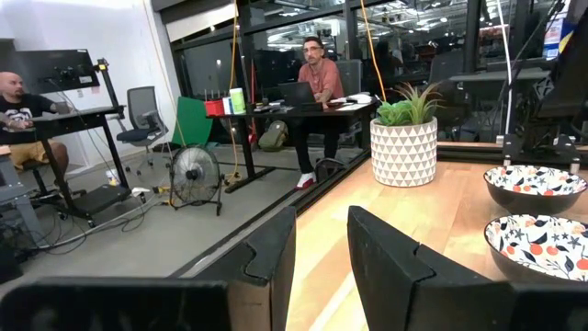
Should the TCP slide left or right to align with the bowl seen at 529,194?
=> Right
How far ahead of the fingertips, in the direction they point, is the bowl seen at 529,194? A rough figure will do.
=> Around 27 cm
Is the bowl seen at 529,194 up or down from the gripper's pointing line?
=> Down
